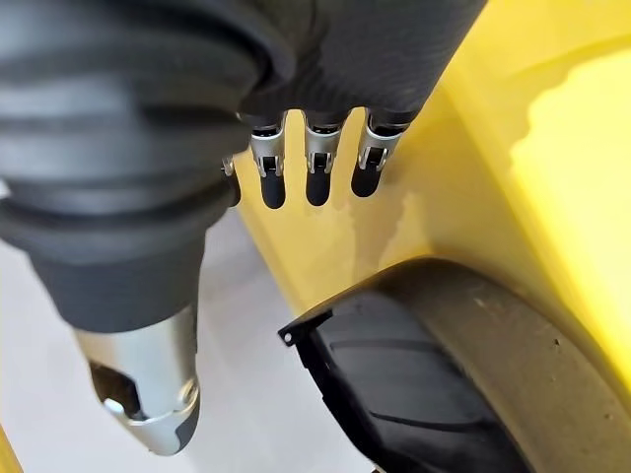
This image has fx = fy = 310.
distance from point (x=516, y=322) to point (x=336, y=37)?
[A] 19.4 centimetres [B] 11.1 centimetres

B

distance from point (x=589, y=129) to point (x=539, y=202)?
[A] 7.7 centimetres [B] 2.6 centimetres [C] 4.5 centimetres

B

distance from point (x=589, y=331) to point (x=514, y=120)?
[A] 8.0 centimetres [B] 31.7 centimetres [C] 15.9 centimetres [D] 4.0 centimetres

A

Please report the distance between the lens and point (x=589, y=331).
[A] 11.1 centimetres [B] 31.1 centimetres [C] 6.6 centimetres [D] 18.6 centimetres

A

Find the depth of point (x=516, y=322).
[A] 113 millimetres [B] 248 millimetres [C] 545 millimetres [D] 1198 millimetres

A

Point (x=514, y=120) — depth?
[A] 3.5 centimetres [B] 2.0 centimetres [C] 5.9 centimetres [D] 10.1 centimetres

D

